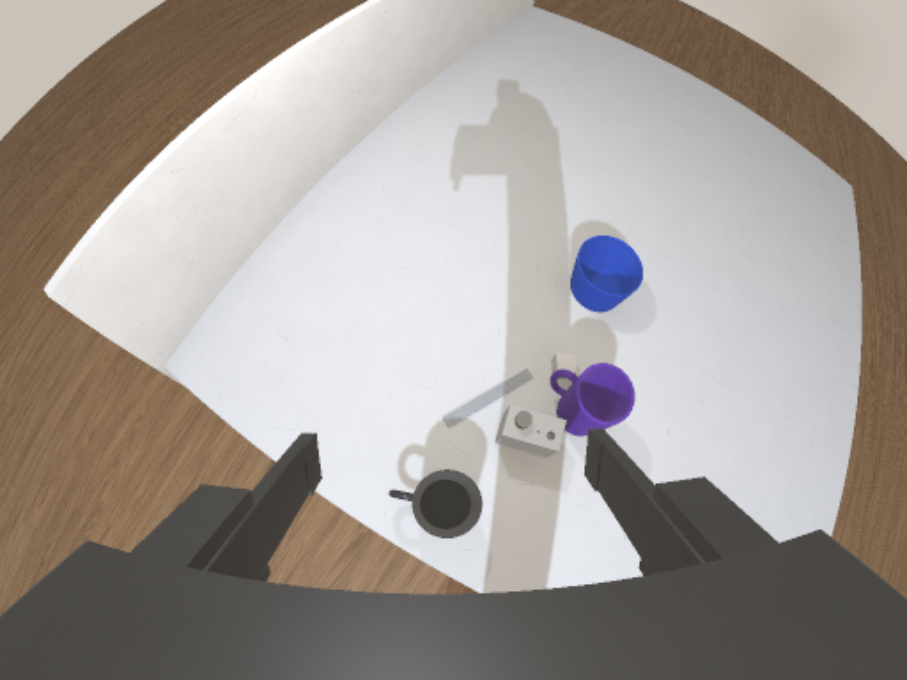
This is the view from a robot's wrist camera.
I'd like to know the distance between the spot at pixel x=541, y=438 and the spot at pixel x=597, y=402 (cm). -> 13.3
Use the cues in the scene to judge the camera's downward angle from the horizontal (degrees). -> 68
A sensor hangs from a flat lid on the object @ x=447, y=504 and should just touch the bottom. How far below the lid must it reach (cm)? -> 7.9
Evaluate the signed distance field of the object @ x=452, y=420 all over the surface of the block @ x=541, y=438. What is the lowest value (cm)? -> 2.2
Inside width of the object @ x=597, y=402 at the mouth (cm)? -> 6.9
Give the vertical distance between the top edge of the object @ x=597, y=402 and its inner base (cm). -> 10.1
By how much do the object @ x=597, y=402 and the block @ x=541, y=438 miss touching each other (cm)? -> 0.9
